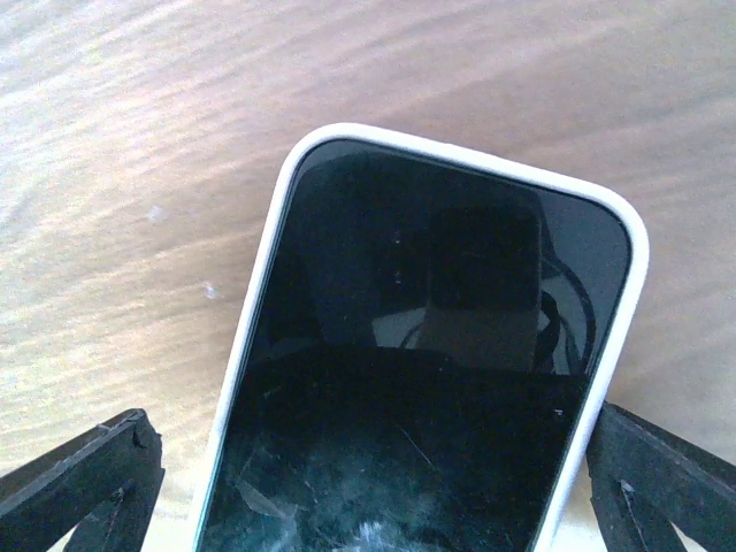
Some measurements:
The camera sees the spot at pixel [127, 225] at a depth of 0.12 metres.
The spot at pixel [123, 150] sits 0.12 metres from the camera.
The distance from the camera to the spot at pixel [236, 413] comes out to 0.10 metres.
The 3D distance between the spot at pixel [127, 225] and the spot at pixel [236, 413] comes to 0.06 metres.
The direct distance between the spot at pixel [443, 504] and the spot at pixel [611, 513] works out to 0.03 metres.
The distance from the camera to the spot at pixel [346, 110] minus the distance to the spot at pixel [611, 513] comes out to 0.02 metres.
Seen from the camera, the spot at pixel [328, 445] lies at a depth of 0.10 metres.
